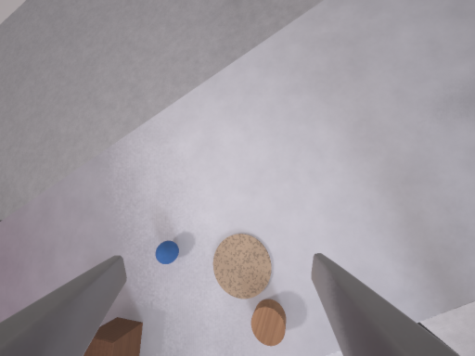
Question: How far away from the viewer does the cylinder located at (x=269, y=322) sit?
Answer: Approx. 26.0cm

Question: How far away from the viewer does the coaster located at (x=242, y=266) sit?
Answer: Approx. 31.0cm

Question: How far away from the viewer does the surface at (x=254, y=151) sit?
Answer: Approx. 35.0cm

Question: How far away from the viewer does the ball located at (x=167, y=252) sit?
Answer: Approx. 31.9cm

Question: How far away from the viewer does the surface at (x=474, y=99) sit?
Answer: Approx. 27.0cm

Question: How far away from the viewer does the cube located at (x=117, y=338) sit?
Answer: Approx. 29.5cm

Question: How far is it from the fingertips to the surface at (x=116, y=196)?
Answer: Approx. 41.3cm

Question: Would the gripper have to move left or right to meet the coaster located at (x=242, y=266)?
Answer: Right

